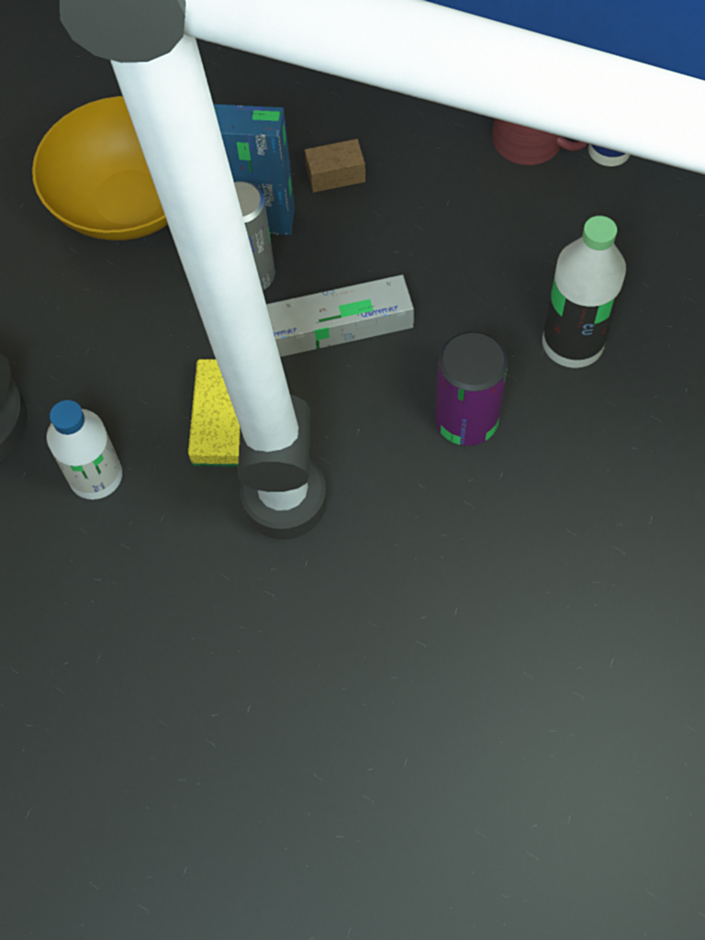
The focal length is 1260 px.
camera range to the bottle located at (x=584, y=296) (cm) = 122
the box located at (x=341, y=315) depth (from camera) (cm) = 133
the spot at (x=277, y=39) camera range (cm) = 67
